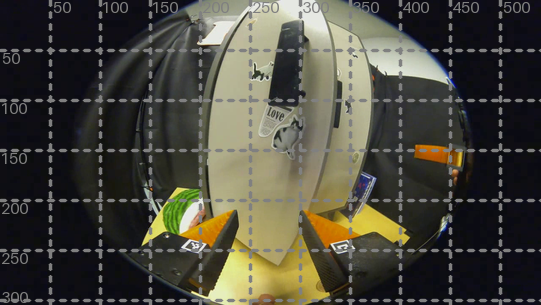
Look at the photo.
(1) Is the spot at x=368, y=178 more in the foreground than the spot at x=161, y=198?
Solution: yes
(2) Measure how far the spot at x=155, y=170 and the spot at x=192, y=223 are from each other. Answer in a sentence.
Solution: From the spot at x=155, y=170 to the spot at x=192, y=223 it is 36.7 centimetres.
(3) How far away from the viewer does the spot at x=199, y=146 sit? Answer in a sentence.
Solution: The image puts the spot at x=199, y=146 at a depth of 27.0 centimetres.
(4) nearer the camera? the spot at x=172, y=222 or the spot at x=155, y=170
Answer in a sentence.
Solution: Comparing how far the spot at x=172, y=222 and the spot at x=155, y=170 are from the camera, the nearer is the spot at x=172, y=222.
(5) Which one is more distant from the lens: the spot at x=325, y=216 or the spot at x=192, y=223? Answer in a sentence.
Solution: Measured from the camera, the farther of the spot at x=325, y=216 and the spot at x=192, y=223 is the spot at x=325, y=216.
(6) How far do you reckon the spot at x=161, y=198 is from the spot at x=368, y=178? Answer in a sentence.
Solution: Measured point to point, the spot at x=161, y=198 and the spot at x=368, y=178 are 100.7 centimetres apart.
